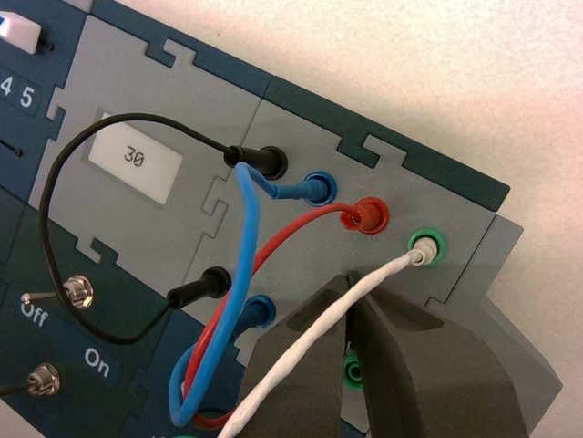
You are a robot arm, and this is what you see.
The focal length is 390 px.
Prompt: For my depth test, please say which of the point at (526, 144) and the point at (73, 173) is the farther object. Use a full sentence.
Response: Out of the point at (526, 144) and the point at (73, 173), the one further from the camera is the point at (73, 173).

Prompt: For my depth test, please say which of the point at (149, 277) and the point at (259, 146) is the farther object. Use a full sentence.
Response: Out of the point at (149, 277) and the point at (259, 146), the one further from the camera is the point at (149, 277).

Prompt: For my depth test, please say which of the point at (408, 52) and the point at (108, 18) is the farther object. Use a full sentence.
Response: Out of the point at (408, 52) and the point at (108, 18), the one further from the camera is the point at (108, 18).

Prompt: How far apart are the point at (108, 18) and the point at (73, 173) in real space, point to point? Use a full sentence.
Response: From the point at (108, 18) to the point at (73, 173) it is 0.074 m.

Prompt: i need the depth for the point at (499, 71)
Use a full sentence.
Response: The distance from the camera to the point at (499, 71) is 0.136 m.

